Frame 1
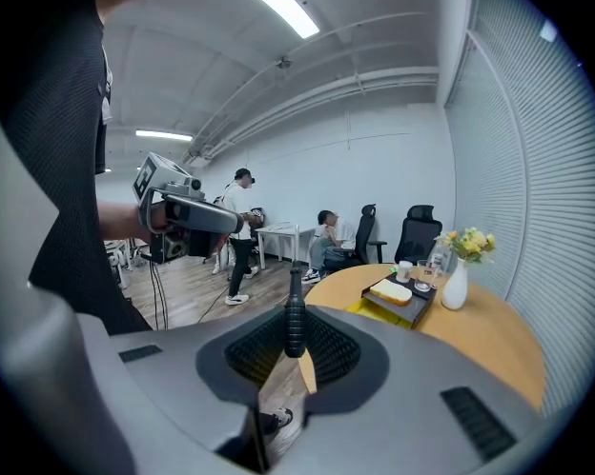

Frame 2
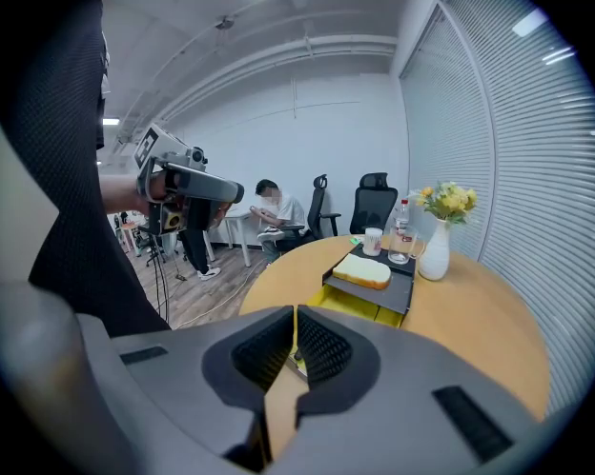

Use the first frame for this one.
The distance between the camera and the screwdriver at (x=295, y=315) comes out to 10 centimetres.
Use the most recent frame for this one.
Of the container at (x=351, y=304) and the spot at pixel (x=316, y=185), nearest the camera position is the container at (x=351, y=304).
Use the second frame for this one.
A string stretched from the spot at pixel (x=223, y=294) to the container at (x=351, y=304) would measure 152 centimetres.
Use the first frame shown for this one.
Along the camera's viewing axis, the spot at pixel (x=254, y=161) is 312 centimetres out.
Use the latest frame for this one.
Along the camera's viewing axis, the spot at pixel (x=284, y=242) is 161 centimetres out.
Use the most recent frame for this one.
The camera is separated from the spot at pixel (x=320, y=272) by 50 centimetres.
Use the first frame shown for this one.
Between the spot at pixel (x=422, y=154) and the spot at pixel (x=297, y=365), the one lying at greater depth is the spot at pixel (x=422, y=154).
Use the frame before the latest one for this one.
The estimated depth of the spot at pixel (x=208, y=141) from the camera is 333 centimetres.
